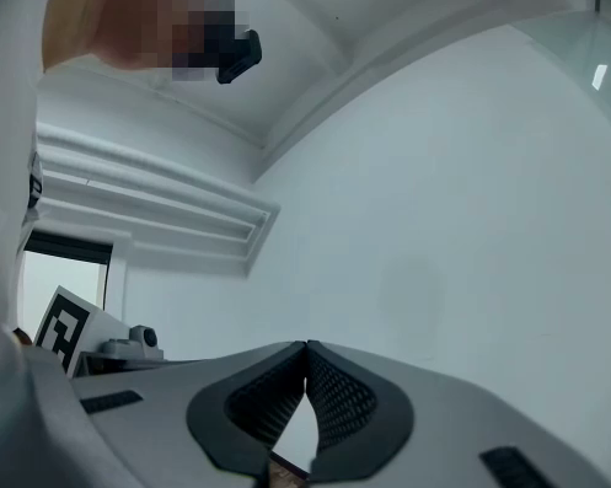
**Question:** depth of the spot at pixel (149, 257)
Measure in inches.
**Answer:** 41.7 inches

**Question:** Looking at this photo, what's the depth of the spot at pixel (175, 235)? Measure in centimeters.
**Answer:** 123.4 centimeters

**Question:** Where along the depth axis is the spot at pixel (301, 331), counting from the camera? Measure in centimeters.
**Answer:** 101.8 centimeters

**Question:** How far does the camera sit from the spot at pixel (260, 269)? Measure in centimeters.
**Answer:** 142.6 centimeters

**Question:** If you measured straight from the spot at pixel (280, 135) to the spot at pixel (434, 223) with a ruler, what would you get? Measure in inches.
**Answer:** 72.7 inches

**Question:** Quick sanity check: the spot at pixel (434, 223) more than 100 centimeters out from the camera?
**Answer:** no

